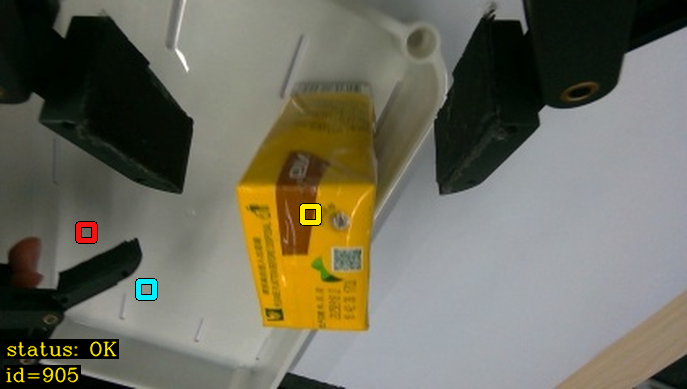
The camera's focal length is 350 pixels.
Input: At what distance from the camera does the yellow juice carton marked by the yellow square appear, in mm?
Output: 110 mm.
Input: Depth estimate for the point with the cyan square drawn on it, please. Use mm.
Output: 275 mm.
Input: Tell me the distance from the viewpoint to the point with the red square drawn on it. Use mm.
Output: 251 mm.
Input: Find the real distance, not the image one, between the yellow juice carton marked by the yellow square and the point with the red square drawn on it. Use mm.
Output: 225 mm.
